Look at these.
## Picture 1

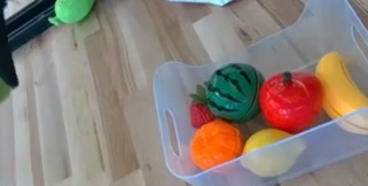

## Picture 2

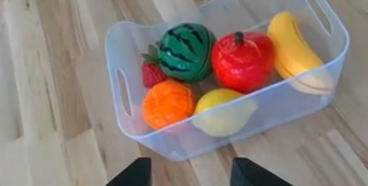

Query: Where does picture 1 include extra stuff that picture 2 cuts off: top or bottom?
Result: Top
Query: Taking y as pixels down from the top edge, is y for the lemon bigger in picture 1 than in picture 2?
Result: Yes
